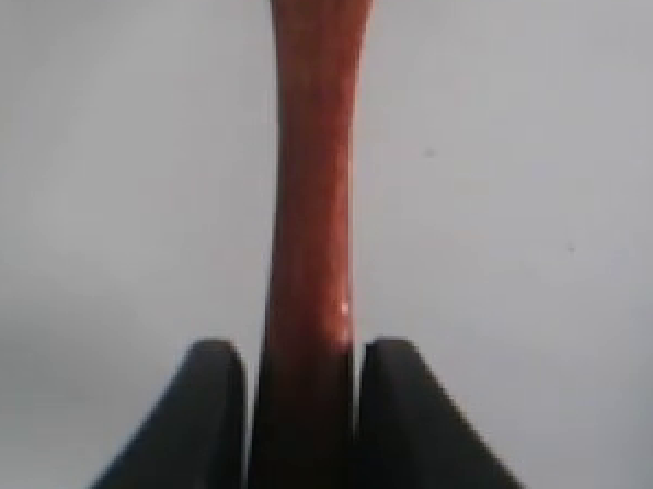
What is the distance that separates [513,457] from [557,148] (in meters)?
0.04

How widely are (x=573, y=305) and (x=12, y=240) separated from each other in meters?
0.07

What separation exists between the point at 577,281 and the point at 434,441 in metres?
0.06

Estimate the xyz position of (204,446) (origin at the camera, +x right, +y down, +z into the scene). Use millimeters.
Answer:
(-10, 17, 94)

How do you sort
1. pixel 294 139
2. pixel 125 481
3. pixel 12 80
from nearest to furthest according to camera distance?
pixel 125 481 < pixel 294 139 < pixel 12 80

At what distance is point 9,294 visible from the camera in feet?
0.47

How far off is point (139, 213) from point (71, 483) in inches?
1.44

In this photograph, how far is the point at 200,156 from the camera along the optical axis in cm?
14.3

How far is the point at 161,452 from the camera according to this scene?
3.66 inches

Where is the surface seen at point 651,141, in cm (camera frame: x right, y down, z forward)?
(4.3, -1.4, 14.4)

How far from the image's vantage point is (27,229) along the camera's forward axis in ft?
0.47

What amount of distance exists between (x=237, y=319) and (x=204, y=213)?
0.58 inches

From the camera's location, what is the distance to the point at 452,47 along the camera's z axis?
0.468ft

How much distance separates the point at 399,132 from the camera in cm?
14.4

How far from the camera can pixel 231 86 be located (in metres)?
0.14

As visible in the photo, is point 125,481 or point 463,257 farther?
point 463,257

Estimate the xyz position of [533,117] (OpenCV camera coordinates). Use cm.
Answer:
(2.8, -1.7, 14.4)

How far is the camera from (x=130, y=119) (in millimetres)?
143

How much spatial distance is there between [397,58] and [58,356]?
6.0 cm

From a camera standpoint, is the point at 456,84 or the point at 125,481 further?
the point at 456,84

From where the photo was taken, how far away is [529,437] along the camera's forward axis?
0.484 ft

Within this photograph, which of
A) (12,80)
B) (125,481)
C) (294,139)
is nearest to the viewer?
(125,481)
